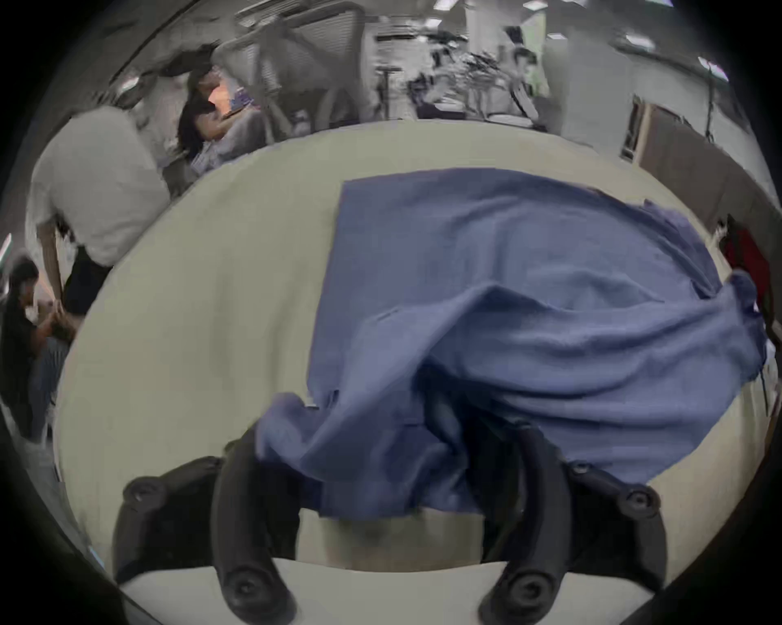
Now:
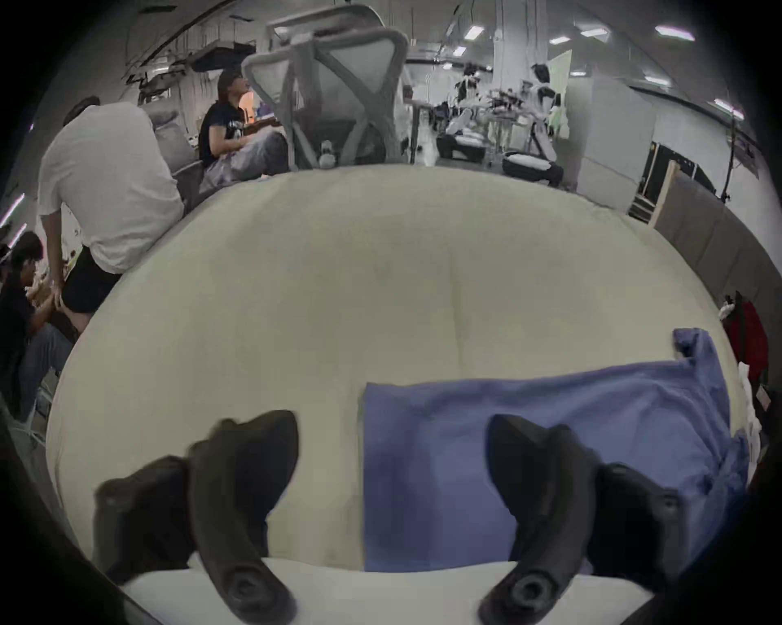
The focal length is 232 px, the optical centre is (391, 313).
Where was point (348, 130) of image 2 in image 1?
[319, 98]
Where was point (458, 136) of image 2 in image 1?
[438, 103]
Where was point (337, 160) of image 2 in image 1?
[312, 126]
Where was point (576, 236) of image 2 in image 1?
[542, 156]
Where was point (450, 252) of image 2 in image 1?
[411, 164]
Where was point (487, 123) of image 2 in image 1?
[467, 90]
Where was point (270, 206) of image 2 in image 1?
[252, 168]
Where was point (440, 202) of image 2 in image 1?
[406, 139]
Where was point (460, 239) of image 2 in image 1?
[421, 157]
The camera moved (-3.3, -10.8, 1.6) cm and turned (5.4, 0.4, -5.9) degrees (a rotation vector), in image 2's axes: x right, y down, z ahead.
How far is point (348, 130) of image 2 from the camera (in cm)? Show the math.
Match in image 1: (319, 98)
Lens distortion: too large to triangulate
Depth ≈ 61.5 cm
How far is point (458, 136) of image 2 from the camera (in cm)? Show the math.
Match in image 1: (438, 103)
Lens distortion: too large to triangulate
Depth ≈ 250.3 cm
